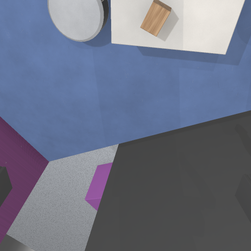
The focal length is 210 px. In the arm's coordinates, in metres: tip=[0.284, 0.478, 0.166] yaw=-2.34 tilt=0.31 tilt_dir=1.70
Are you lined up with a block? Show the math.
Block: pixel (155, 17)
Where the gripper would land: (161, 30)
Gap right in the picture ~ -0.007 m
Gap up in the picture ~ 0.019 m
Picture right, in the arm's axes = (cos(yaw), sin(yaw)) = (cos(-2.34), sin(-2.34)) = (-0.696, -0.718)
Picture up, in the arm's axes = (-sin(yaw), cos(yaw)) = (0.718, -0.696)
Move = gap right * picture right + gap up * picture up = -0.007 * (-0.696, -0.718) + 0.019 * (0.718, -0.696) = (0.019, -0.008) m
Goal = tip + move = (0.284, 0.478) + (0.019, -0.008) = (0.303, 0.470) m
Distance to move = sqrt(0.019**2 + (-0.008)**2) = 0.021 m
Lined up (within 0.02 m)? 0.021 >= 0.02, so no
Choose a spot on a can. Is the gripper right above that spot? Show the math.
Can: pixel (79, 18)
Where the gripper would land: (161, 30)
Gap right in the picture ~ -0.120 m
Gap up in the picture ~ -0.004 m
Picture right, in the arm's axes = (cos(yaw), sin(yaw)) = (cos(-2.34), sin(-2.34)) = (-0.696, -0.718)
Picture up, in the arm's axes = (-sin(yaw), cos(yaw)) = (0.718, -0.696)
Move = gap right * picture right + gap up * picture up = -0.120 * (-0.696, -0.718) + (-0.004) * (0.718, -0.696) = (0.081, 0.089) m
Goal = tip + move = (0.284, 0.478) + (0.081, 0.089) = (0.365, 0.567) m
Distance to move = sqrt(0.081**2 + 0.089**2) = 0.120 m
Lined up (within 0.02 m)? 0.120 >= 0.02, so no
